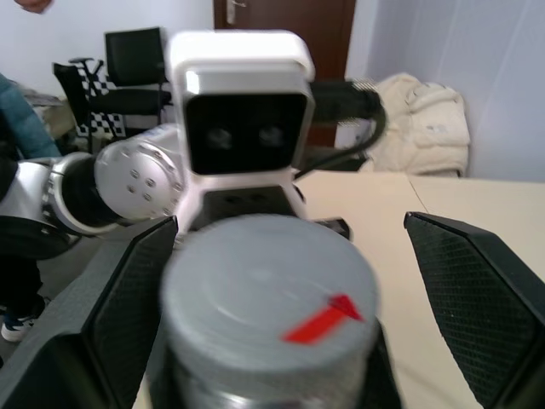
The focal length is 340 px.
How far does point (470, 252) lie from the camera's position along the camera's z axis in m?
0.07

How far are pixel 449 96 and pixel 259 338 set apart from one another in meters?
1.07

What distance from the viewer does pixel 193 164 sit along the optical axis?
121 millimetres

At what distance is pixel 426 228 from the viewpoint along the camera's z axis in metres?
0.09

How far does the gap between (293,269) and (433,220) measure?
0.144ft

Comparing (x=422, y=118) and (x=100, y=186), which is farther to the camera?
(x=422, y=118)

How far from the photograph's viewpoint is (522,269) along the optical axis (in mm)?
65

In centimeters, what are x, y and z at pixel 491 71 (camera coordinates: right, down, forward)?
(57.7, -33.9, 84.8)

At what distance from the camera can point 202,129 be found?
0.11m

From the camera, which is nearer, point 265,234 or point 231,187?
point 265,234

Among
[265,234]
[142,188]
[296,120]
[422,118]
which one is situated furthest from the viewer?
[422,118]

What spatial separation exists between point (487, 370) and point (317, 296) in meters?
0.04

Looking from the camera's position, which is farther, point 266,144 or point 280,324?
point 266,144

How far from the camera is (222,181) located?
12.7cm

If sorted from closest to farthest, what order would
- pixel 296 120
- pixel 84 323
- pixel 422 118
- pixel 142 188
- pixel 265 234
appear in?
pixel 84 323 < pixel 265 234 < pixel 296 120 < pixel 142 188 < pixel 422 118

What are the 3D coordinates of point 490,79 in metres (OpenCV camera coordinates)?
(0.575, -0.318, 0.851)

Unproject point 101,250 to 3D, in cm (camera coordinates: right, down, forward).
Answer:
(-3.5, 1.0, 7.2)

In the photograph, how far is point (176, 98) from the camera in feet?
0.35

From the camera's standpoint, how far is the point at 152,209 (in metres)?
0.22

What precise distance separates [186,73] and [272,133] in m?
0.03

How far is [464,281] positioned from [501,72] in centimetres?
98.0

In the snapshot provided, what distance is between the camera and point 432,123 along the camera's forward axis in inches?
36.06
